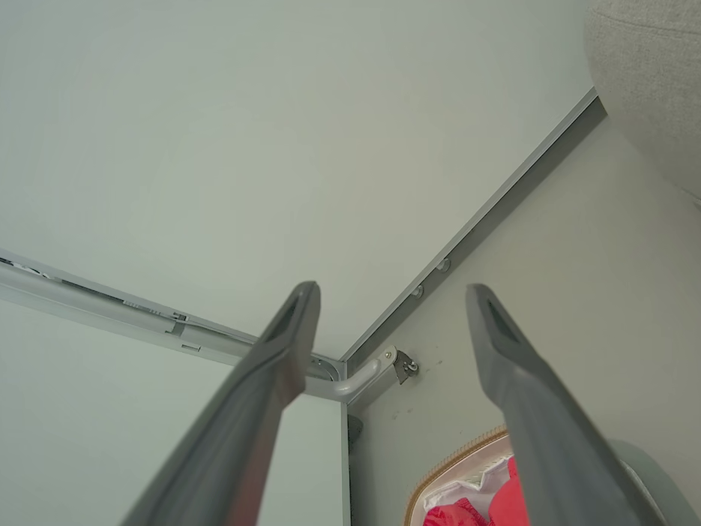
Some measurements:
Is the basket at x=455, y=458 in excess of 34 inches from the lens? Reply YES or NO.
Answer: NO
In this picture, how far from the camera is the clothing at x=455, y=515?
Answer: about 41.7 centimeters
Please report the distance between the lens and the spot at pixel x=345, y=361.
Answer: about 101.5 centimeters
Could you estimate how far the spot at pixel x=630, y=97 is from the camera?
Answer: about 27.7 centimeters
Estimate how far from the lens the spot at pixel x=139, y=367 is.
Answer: about 70.2 centimeters
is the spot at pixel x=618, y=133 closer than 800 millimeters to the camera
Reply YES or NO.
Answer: YES
